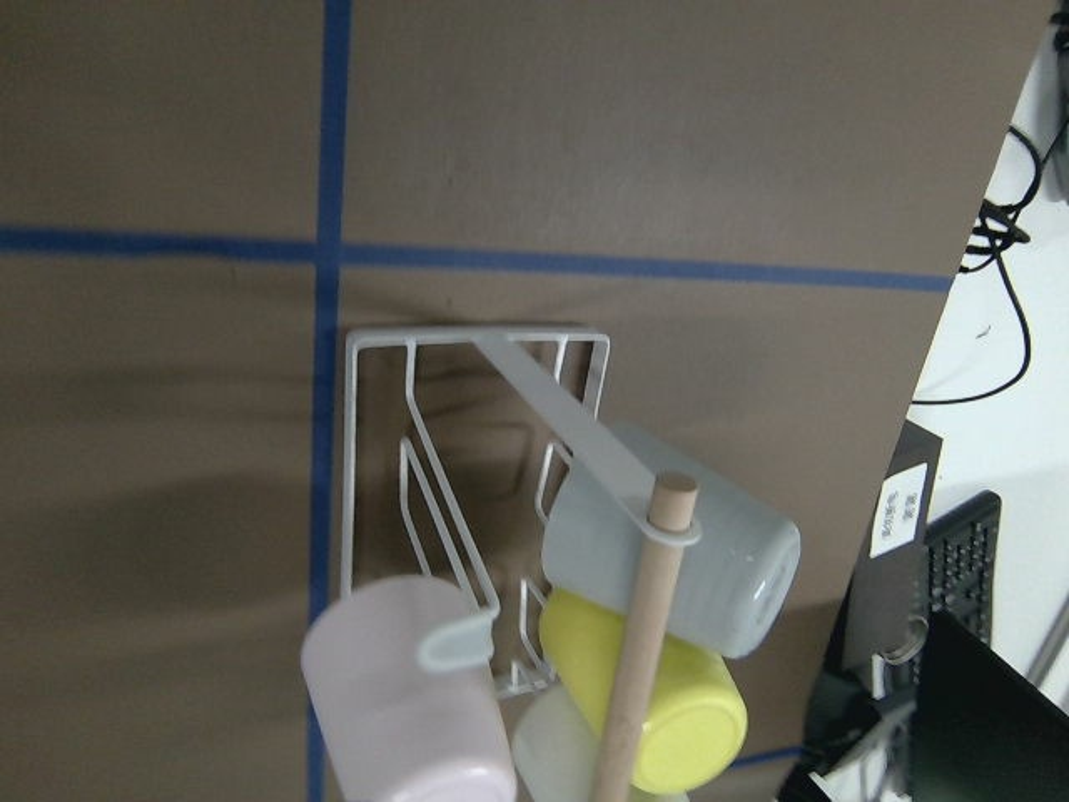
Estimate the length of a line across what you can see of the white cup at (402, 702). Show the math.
Actual size ~ 6.5 cm
Opposite edges: (320, 726), (489, 678)
Size in pixels = sqrt((489 - 320)**2 + (726 - 678)**2) = 176 px
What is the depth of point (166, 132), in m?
0.287
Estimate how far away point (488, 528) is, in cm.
42.4
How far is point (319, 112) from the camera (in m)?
0.306
